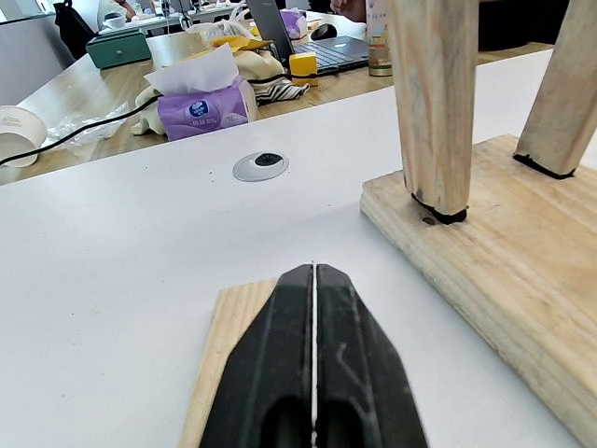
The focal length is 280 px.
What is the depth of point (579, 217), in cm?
16.0
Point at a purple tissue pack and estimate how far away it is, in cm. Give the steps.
Pixel: (193, 114)
Edge pixels: (162, 120), (244, 99)
Size in the image = √((244 - 162)² + (120 - 99)²) = 85 px
Physical size ≈ 11.2 cm
Distance = focal length × physical size / size in the image = 280 × 11.2 / 85 = 36.9 cm
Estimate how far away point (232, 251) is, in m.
0.21
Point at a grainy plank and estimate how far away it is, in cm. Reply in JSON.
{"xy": [515, 268], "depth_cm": 14.1}
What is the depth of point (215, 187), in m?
0.28
